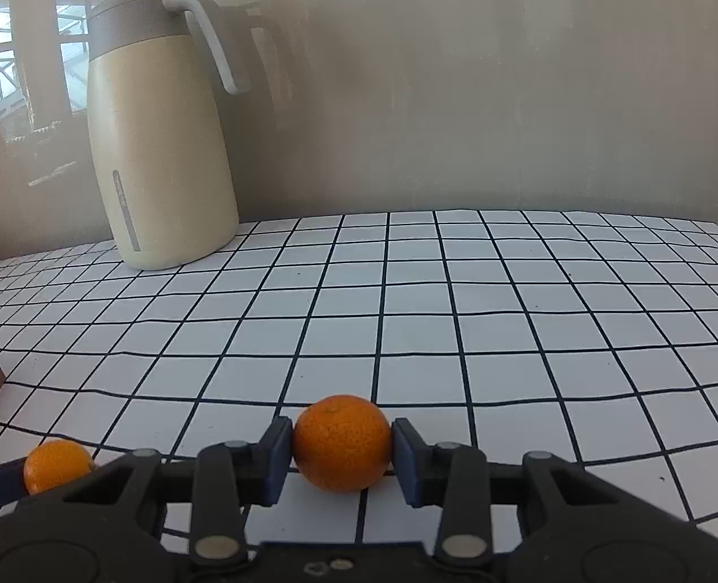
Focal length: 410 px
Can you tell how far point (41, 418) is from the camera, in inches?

Close to 7.8 in.

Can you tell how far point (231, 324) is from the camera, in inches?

Close to 10.8 in.

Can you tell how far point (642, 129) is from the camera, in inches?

Close to 14.8 in.

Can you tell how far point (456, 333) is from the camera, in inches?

Close to 9.6 in.

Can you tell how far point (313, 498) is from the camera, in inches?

Close to 6.1 in.

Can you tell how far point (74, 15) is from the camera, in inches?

Close to 14.3 in.

